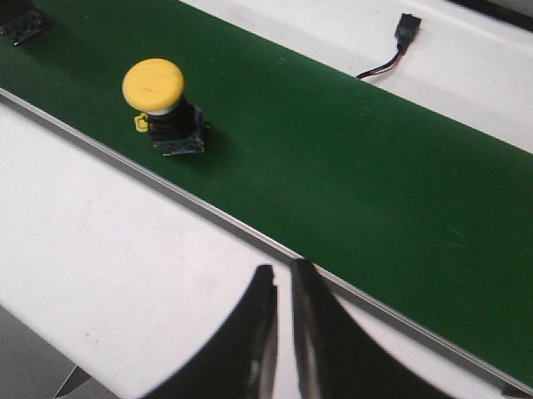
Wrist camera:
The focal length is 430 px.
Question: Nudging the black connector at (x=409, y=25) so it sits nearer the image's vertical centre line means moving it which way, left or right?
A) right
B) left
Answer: B

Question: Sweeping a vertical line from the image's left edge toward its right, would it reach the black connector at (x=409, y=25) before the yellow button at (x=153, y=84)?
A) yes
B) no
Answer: B

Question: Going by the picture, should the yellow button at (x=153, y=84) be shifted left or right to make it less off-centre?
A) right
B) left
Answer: A

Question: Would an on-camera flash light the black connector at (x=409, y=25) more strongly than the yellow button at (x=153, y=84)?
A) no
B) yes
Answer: A

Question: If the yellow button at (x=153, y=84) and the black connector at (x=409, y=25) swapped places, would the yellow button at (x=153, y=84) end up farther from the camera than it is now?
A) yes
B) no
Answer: A

